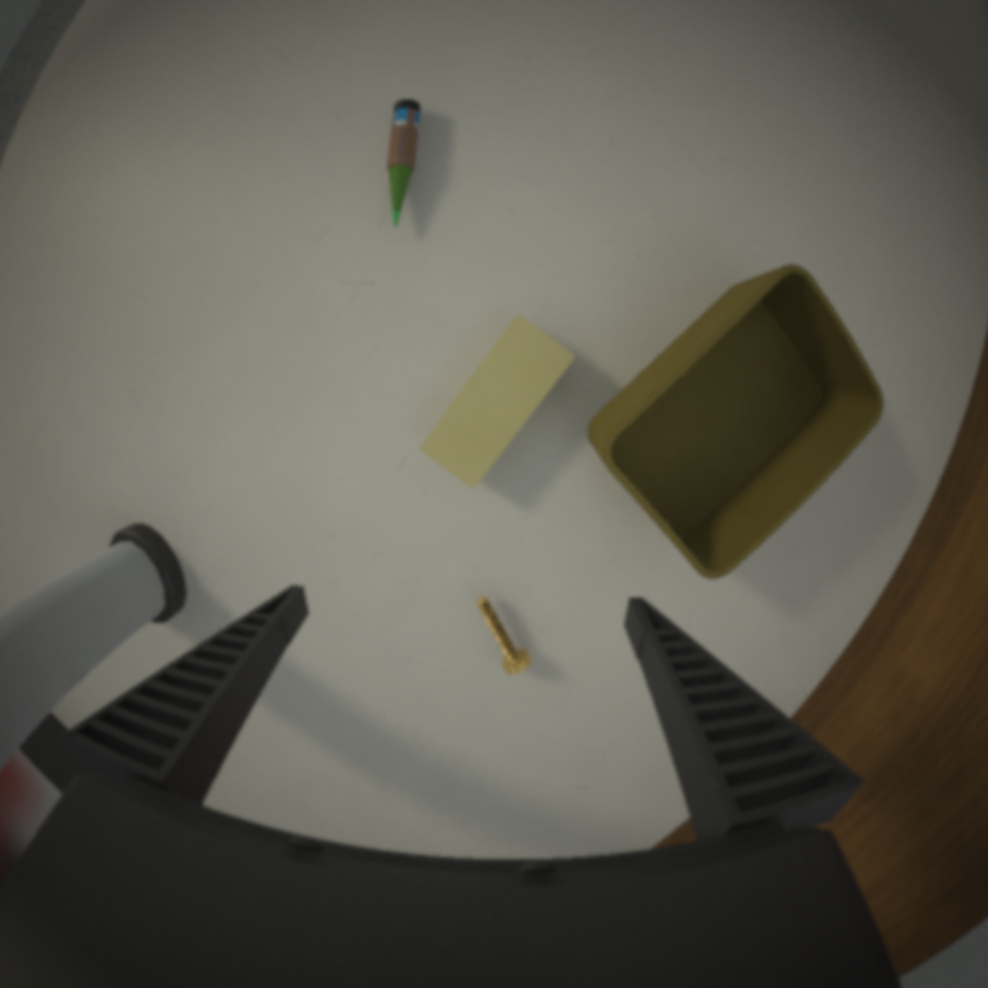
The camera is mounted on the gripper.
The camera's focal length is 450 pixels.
Prompt: Distance of the block seen at (497, 400) from the lens?
(A) 33.6 cm
(B) 50.2 cm
(C) 22.5 cm
Response: C

Prompt: How far away along the pointing direction is the marker seen at (402, 151) from the gripper fingertips?
(A) 8.0 cm
(B) 13.5 cm
Response: B

Prompt: Are the gripper fingertips closer than 40 cm to the bin seen at (739, 418)?
(A) No
(B) Yes
Response: B

Prompt: Estimate the distance from the fingertips to the bolt seen at (515, 655).
(A) 16.1 cm
(B) 26.5 cm
Response: A

Prompt: To get my fingers lined up with the block seen at (497, 400), which way and how far do I move sideways? (Unit: centimeters)
Response: 0.9 cm to the right

